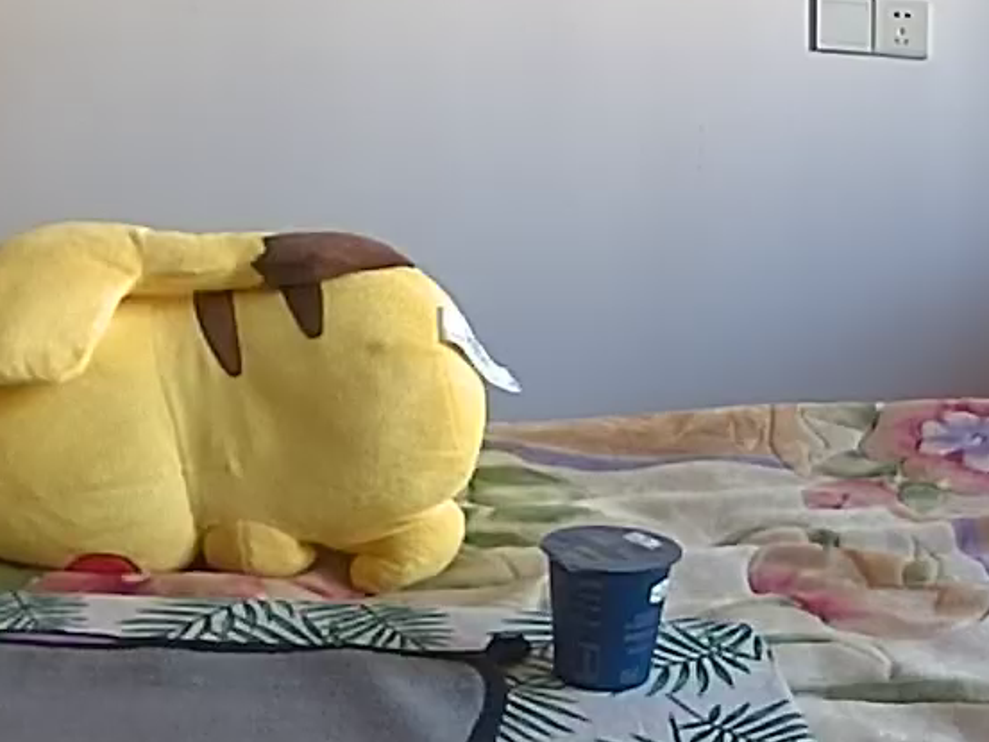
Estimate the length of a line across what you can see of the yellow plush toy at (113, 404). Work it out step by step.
Physical span ≈ 21.1 cm
Endpoints: (111, 555), (117, 227)
Span in pixels = √((117 - 111)² + (555 - 227)²) = 328 px
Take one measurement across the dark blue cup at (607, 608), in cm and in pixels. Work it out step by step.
Physical span ≈ 5.2 cm
Endpoints: (551, 608), (662, 608)
Span in pixels = 662 - 551 = 111 px
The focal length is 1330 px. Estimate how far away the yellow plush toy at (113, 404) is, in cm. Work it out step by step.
Distance from the camera = focal length × physical span / span in pixels = 1330 × 21.1 / 328 = 85.6 cm
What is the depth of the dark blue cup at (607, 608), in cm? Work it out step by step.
Distance from the camera = focal length × physical span / span in pixels = 1330 × 5.2 / 111 = 62.3 cm
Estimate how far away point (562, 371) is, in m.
1.824
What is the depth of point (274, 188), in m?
1.773
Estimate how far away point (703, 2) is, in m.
1.664
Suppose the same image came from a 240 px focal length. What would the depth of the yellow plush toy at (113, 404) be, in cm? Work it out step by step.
Distance from the camera = focal length × physical span / span in pixels = 240 × 21.1 / 328 = 15.4 cm
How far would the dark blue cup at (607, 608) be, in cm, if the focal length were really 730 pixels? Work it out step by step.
Distance from the camera = focal length × physical span / span in pixels = 730 × 5.2 / 111 = 34.2 cm
